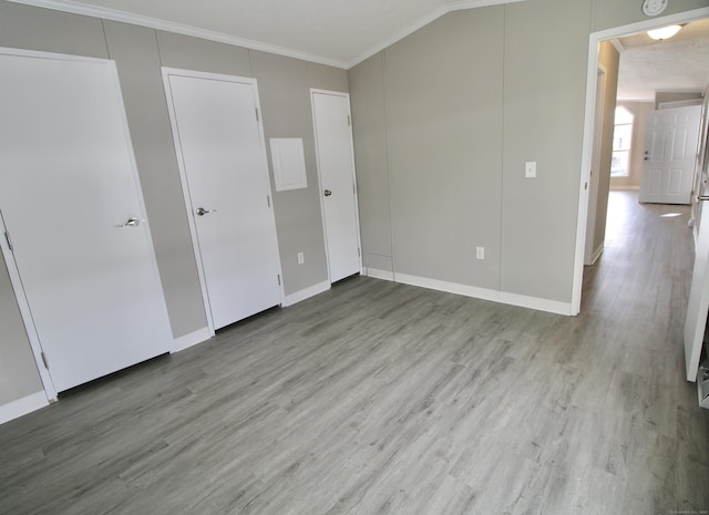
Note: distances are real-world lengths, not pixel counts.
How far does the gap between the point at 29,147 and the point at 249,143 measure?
150 centimetres

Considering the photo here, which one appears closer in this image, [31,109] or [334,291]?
[31,109]

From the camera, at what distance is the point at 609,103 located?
411 centimetres

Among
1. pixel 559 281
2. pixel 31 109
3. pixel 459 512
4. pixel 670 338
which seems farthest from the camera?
pixel 559 281

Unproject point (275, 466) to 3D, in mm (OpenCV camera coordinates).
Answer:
(-382, 1009, 1730)

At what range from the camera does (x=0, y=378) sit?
220 cm

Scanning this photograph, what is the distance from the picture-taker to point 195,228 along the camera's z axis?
9.59 feet

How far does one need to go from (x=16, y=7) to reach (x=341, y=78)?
269 centimetres

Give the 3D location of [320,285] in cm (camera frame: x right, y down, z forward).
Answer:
(-38, 31, 404)

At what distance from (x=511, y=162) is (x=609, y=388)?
6.18ft

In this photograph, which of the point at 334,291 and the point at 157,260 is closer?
the point at 157,260

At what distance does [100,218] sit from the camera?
2.45 meters

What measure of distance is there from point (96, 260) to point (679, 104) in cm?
1018

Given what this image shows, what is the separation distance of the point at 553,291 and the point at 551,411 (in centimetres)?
144

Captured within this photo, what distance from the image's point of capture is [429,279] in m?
3.92

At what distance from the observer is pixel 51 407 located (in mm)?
2355

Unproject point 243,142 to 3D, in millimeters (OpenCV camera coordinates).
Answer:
(-975, -1009, 3145)

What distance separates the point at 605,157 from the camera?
167 inches

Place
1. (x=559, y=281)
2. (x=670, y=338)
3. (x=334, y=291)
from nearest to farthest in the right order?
1. (x=670, y=338)
2. (x=559, y=281)
3. (x=334, y=291)

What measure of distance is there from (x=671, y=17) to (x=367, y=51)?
2.47 m

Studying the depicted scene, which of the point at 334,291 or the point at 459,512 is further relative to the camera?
the point at 334,291

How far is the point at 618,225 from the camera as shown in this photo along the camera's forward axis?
19.3 ft

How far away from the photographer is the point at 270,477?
1.67m
